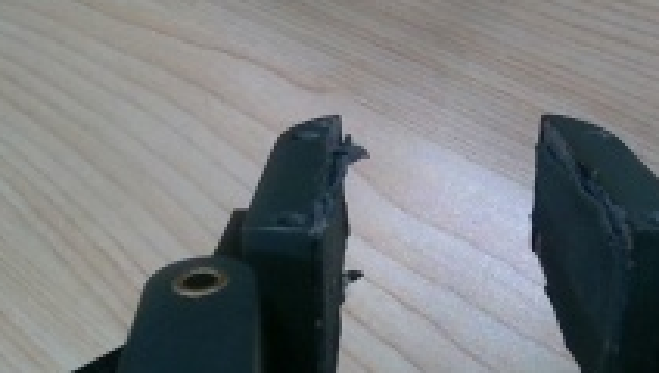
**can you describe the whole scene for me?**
two dark gripper fingers reach in from the bottom of the view, held open with a gap between them. their inner edges look rough and torn, with little bits sticking out. behind them is a pale wood-grain surface with nothing else sitting on it.

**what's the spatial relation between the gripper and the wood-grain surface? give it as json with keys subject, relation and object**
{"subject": "gripper", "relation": "above", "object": "wood-grain surface"}

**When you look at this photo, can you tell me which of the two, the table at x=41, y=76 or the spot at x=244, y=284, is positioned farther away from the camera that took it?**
table at x=41, y=76

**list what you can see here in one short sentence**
there's a dark two-fingered gripper and a light wood-grain surface.

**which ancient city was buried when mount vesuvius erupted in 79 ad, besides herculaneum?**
pompeii

